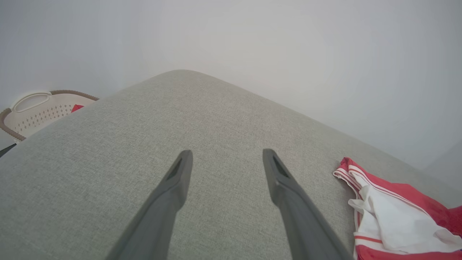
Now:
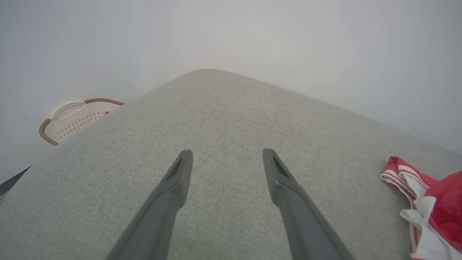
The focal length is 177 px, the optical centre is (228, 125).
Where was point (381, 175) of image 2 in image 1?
[334, 172]
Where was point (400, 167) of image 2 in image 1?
[350, 166]
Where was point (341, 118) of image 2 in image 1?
[305, 124]
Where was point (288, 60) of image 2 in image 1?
[263, 69]
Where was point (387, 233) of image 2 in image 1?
[336, 217]
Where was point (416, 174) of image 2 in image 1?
[362, 173]
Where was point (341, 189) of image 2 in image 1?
[302, 182]
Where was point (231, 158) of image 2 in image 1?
[210, 154]
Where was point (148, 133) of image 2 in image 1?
[131, 128]
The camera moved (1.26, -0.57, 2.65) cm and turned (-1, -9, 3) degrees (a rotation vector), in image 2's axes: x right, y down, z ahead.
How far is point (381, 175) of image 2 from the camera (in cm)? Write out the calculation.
In image 1: (334, 172)
Lens distortion: too large to triangulate
Depth ≈ 23.2 cm
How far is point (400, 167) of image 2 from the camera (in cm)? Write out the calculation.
In image 1: (350, 166)
Lens distortion: too large to triangulate
Depth ≈ 22.7 cm
